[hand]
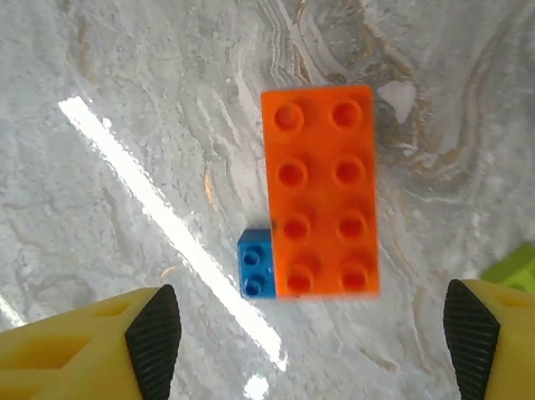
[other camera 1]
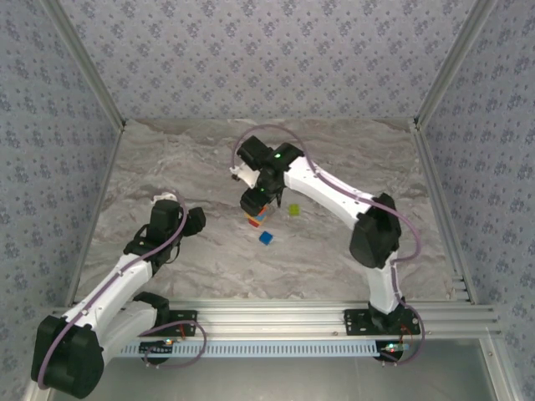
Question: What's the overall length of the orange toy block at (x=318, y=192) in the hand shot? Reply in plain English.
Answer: I'd put the orange toy block at (x=318, y=192) in the hand shot at 6.1 centimeters.

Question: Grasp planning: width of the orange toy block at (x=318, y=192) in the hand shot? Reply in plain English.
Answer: I'd put it at 3.1 centimeters.

